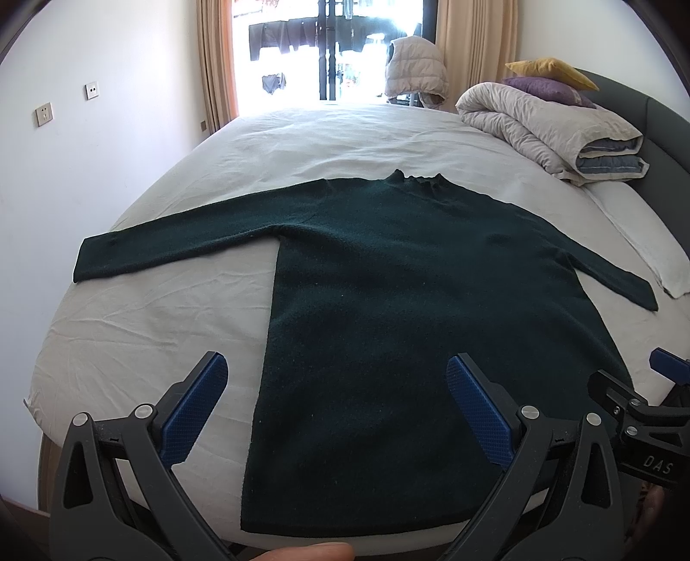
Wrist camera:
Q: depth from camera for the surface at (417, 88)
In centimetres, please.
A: Approx. 168 centimetres.
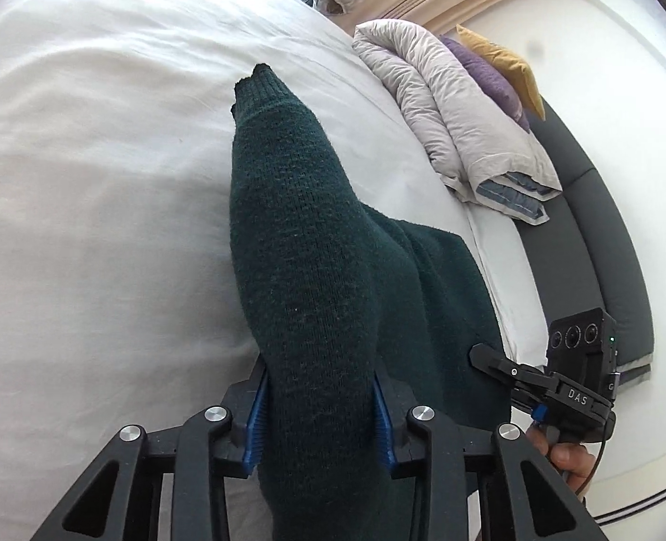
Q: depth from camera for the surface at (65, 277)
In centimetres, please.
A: Approx. 10 centimetres.
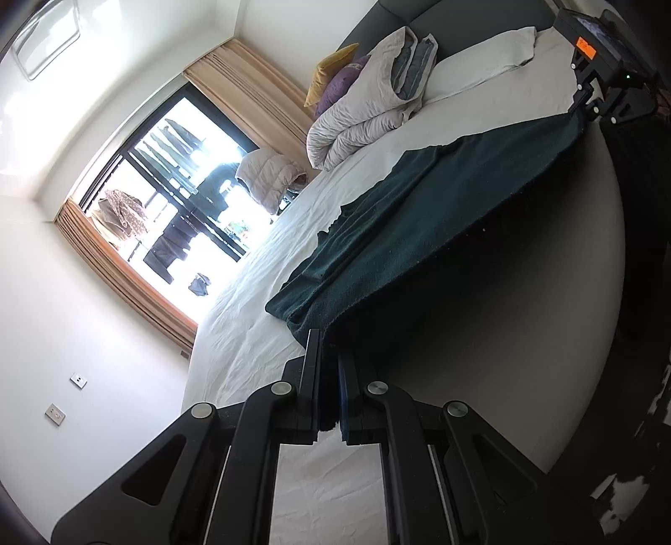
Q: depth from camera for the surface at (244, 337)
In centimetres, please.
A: Approx. 57 centimetres.
